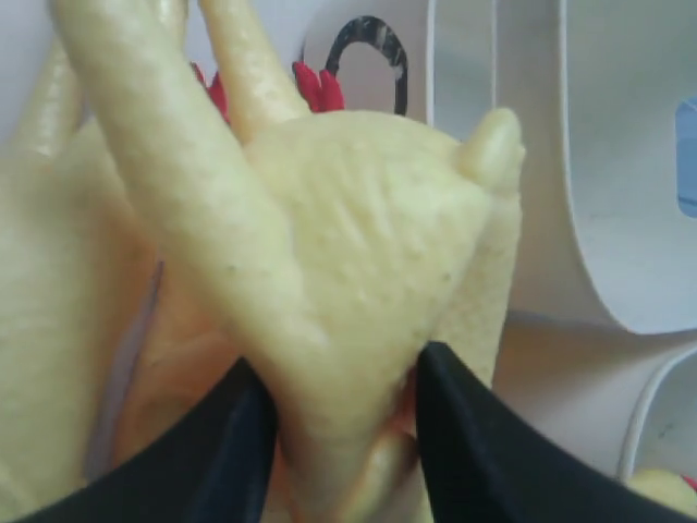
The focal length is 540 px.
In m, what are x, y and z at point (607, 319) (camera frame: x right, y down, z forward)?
(0.076, 0.023, 0.157)

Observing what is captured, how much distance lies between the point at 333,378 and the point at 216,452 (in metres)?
0.022

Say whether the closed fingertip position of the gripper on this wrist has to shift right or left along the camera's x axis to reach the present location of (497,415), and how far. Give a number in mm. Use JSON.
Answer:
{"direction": "right", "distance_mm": 24}

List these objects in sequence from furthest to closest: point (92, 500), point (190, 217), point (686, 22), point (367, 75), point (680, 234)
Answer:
point (680, 234) → point (686, 22) → point (367, 75) → point (190, 217) → point (92, 500)

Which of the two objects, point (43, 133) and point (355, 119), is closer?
point (355, 119)

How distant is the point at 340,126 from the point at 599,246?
0.304m

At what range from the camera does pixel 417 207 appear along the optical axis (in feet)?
0.296

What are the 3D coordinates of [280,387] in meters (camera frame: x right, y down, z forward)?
(-0.011, 0.025, 0.089)

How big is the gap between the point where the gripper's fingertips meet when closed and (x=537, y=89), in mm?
98

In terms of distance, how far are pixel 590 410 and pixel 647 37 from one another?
0.229 metres

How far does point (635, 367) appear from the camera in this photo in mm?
192

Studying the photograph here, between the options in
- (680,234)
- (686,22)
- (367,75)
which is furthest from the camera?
(680,234)

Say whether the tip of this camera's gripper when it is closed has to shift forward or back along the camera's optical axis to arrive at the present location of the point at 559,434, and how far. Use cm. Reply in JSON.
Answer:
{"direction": "forward", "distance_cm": 6.9}

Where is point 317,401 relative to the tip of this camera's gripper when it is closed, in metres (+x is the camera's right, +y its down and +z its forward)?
(-0.004, -0.005, -0.032)

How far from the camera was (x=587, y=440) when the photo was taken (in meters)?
0.181

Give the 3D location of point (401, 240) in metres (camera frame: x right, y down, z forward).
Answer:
(0.009, 0.000, 0.089)

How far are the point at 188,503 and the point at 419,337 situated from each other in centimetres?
4.6

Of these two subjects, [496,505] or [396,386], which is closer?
[496,505]

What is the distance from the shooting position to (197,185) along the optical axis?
0.084 m

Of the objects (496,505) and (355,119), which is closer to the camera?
(496,505)

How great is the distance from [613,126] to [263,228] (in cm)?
34.1

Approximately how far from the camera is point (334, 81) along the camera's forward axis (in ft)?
0.738

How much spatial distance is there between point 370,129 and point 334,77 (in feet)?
0.455

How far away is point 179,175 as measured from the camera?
8.3 centimetres

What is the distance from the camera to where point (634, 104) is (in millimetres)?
348

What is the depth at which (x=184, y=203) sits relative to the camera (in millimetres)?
83

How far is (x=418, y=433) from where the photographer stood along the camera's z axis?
112mm
